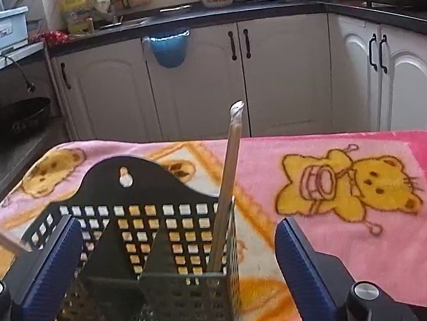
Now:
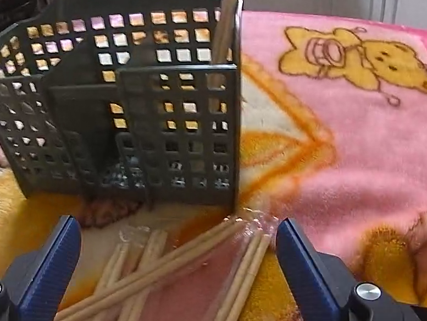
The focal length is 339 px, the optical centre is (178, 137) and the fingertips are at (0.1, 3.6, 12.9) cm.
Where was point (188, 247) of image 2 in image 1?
out of view
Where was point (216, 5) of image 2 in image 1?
[214, 201]
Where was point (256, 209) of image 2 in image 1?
out of view
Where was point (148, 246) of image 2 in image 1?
out of view
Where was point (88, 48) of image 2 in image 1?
[113, 230]
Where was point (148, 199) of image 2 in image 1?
out of view
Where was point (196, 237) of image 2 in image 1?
out of view
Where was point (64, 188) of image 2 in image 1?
out of view
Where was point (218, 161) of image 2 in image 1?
out of view
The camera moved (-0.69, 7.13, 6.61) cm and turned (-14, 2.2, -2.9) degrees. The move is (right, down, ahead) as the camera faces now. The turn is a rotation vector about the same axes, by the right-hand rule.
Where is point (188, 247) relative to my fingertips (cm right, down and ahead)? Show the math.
Match in image 1: out of view, so can't triangulate
Estimated depth ≈ 19.4 cm
Right of the camera ≈ 0.6 cm
Down from the camera ≈ 6.5 cm
From the fingertips = (right, down, depth) - fingertips = (0.6, 6.5, 19.4) - (0.1, 3.6, 12.9) = (0.5, 2.9, 6.5) cm
Would the fingertips close on that exact spot? no
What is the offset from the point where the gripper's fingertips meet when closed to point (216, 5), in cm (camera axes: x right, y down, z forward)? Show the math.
Match in image 1: (214, 201)
Lens distortion: too large to triangulate
Estimated depth ≈ 20.6 cm
Right of the camera ≈ 2.4 cm
Down from the camera ≈ -8.5 cm
From the fingertips = (right, down, depth) - fingertips = (2.4, -8.5, 20.6) - (0.1, 3.6, 12.9) = (2.3, -12.1, 7.7) cm
Would the fingertips close on that exact spot? no
